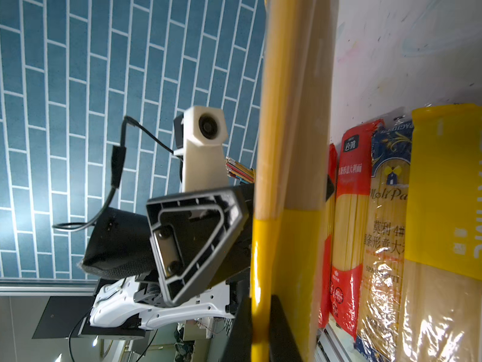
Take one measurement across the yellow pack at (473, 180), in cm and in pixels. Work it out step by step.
Real span ≈ 14.4 cm
Endpoints: (473, 104), (473, 277)
Apparent span = 277 − 104 = 173 px
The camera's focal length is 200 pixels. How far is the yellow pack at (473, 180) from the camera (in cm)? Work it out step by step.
Depth = focal length × real span ÷ apparent span = 200 × 14.4 ÷ 173 = 16.6 cm
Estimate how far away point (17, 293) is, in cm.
59.7
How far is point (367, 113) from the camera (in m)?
0.342
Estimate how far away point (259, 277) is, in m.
0.080
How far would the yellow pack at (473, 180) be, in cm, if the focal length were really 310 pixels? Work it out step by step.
Depth = focal length × real span ÷ apparent span = 310 × 14.4 ÷ 173 = 25.8 cm
